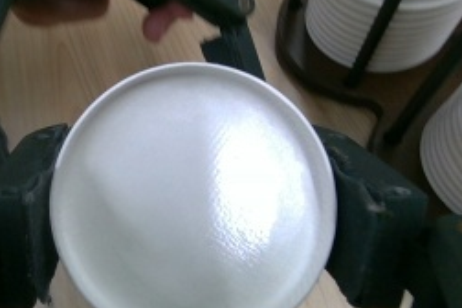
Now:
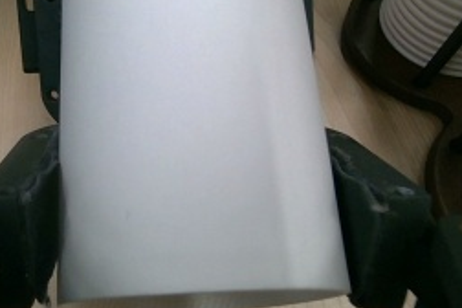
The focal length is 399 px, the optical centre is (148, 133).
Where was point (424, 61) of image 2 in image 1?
[350, 62]
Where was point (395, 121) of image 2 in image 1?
[334, 120]
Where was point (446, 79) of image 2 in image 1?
[371, 76]
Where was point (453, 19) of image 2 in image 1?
[364, 24]
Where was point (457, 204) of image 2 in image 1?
hidden
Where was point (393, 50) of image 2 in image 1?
[322, 54]
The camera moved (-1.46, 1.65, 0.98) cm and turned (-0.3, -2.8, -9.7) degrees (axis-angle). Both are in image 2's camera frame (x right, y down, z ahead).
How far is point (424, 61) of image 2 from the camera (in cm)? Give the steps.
Match in image 1: (350, 62)
Lens distortion: small
Corrected for the turn = (350, 62) rotated by (0.3, 2.8, 9.7) degrees = (385, 96)
Disparity in x = 385 - 424 = -39 px
Pixels from centre = 385 - 148 = 237 px
Depth = (focal length * move right - pixels from centre * move ahead) / disparity = (399 * (-1.46) - 237 * 0.98) / (-39) = (-582.54 - 232.26) / (-39) = -814.8 / (-39) = 20.9 cm
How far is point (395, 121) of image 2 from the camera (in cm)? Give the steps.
Match in image 1: (334, 120)
Lens distortion: small
Corrected for the turn = (334, 120) rotated by (0.3, 2.8, 9.7) degrees = (358, 152)
Disparity in x = 358 - 395 = -37 px
Pixels from centre = 358 - 148 = 210 px
Depth = (focal length * move right - pixels from centre * move ahead) / disparity = (399 * (-1.46) - 210 * 0.98) / (-37) = (-582.54 - 205.8) / (-37) = -788.34 / (-37) = 21.3 cm
